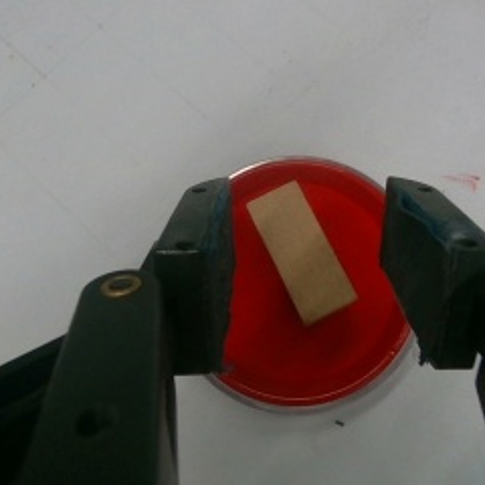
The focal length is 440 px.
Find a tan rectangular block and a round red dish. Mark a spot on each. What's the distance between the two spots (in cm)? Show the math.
Tan rectangular block: at (302, 251), depth ≈ 11.2 cm
Round red dish: at (312, 350), depth ≈ 13.0 cm
Difference across the image ≈ 3.0 cm
Depth difference = 13.0 − 11.2 = 1.8 cm
Distance = √(difference across the image² + depth difference²) = √(3.0² + 1.8²) = 3.5 cm
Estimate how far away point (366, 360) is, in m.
0.13
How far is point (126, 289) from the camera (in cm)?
7.7
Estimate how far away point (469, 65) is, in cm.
16.2
